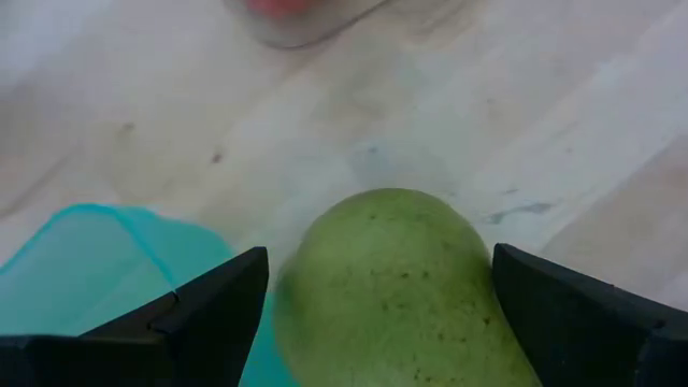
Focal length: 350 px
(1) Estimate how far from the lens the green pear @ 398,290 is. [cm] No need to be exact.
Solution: 10 centimetres
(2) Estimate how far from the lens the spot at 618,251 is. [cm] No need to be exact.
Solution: 16 centimetres
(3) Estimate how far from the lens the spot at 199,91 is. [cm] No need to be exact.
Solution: 18 centimetres
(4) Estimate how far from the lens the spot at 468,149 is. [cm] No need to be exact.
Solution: 17 centimetres
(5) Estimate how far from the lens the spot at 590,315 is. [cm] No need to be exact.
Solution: 7 centimetres
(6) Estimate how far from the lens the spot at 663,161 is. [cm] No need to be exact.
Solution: 16 centimetres
